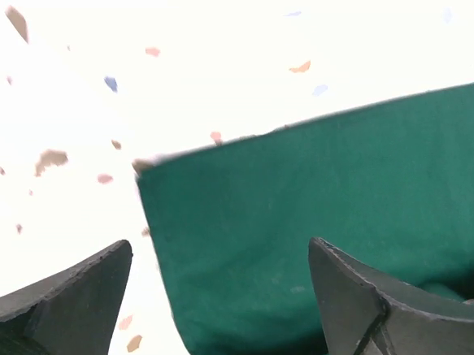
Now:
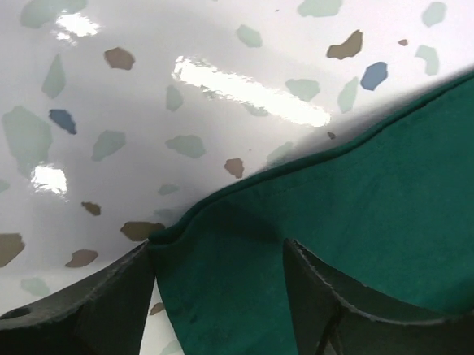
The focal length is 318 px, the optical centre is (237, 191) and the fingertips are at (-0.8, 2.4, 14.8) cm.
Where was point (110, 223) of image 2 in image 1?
[125, 157]
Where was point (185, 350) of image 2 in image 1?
[160, 261]
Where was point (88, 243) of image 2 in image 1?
[108, 167]
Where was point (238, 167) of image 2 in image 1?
[218, 138]
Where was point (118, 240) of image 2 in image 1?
[128, 169]
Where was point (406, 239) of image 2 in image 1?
[342, 220]
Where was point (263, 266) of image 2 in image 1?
[222, 206]
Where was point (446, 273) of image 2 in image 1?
[376, 259]
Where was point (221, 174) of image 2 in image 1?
[206, 139]
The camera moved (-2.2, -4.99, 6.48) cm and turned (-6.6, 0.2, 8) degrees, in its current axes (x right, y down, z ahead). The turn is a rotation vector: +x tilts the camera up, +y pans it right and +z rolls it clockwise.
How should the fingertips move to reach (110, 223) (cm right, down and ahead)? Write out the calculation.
Match in image 1: (125, 157)
Lens distortion: small
With the camera's turn undone = (125, 157) rotated by (6.6, -0.2, -8) degrees = (116, 136)
Shift in y = 136 - 223 = -87 px
Pixels from centre = 136 - 191 = -55 px
Depth = (focal length * move down - pixels from centre * move ahead) / shift = (318 * (-4.99) - (-55) * 6.48) / (-87) = (-1586.82 - (-356.4)) / (-87) = -1230.42 / (-87) = 14.1 cm
Right of the camera = (x - centre x) * depth / focal length = (110 - 237) * 14.1 / 318 = -5.6 cm
Down from the camera = (y - centre y) * depth / focal length = (223 - 191) * 14.1 / 318 = 1.4 cm
Offset = (right, down, depth) - fingertips = (-5.6, 1.4, 14.1) - (-0.8, 2.4, 14.8) = (-4.8, -1.0, -0.7) cm
Would closing now pinch that exact spot? maybe
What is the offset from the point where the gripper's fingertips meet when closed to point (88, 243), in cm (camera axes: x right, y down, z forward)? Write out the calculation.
Match in image 1: (108, 167)
Lens distortion: small
With the camera's turn undone = (108, 167) rotated by (6.6, -0.2, -8) degrees = (100, 148)
Shift in y = 148 - 243 = -95 px
Pixels from centre = 148 - 191 = -43 px
Depth = (focal length * move down - pixels from centre * move ahead) / shift = (318 * (-4.99) - (-43) * 6.48) / (-95) = (-1586.82 - (-278.64)) / (-95) = -1308.18 / (-95) = 13.8 cm
Right of the camera = (x - centre x) * depth / focal length = (88 - 237) * 13.8 / 318 = -6.5 cm
Down from the camera = (y - centre y) * depth / focal length = (243 - 191) * 13.8 / 318 = 2.3 cm
Offset = (right, down, depth) - fingertips = (-6.5, 2.3, 13.8) - (-0.8, 2.4, 14.8) = (-5.7, -0.1, -1.0) cm
Would closing now pinch that exact spot? no
